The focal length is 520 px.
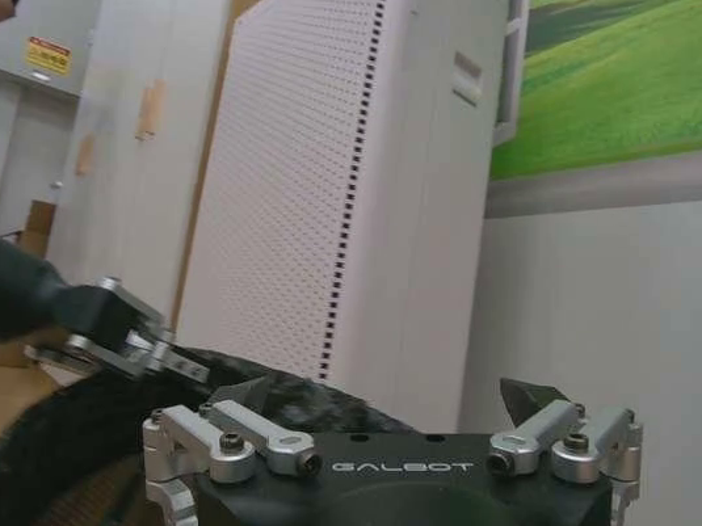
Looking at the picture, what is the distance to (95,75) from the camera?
7.393 feet

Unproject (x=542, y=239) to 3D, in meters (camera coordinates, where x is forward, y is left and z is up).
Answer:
(1.026, -0.385, 0.047)

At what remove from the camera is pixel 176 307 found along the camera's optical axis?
1126 mm

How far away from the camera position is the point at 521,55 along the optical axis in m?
1.15

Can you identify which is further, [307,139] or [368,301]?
[307,139]

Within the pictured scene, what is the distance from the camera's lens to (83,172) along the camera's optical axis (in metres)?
2.05

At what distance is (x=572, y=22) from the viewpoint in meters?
1.07

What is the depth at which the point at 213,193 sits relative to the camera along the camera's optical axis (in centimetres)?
108.8

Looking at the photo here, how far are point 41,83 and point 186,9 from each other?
1.75 meters

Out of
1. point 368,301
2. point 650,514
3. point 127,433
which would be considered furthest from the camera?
point 650,514

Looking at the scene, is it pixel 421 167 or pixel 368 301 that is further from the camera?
pixel 421 167

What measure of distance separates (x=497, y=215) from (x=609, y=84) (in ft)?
1.08

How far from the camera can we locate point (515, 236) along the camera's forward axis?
3.532 feet

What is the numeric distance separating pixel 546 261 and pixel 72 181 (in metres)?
1.98

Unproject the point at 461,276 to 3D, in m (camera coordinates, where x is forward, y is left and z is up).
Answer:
(0.856, -0.184, -0.022)

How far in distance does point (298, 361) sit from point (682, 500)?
61.9 centimetres

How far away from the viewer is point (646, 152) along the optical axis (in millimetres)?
900
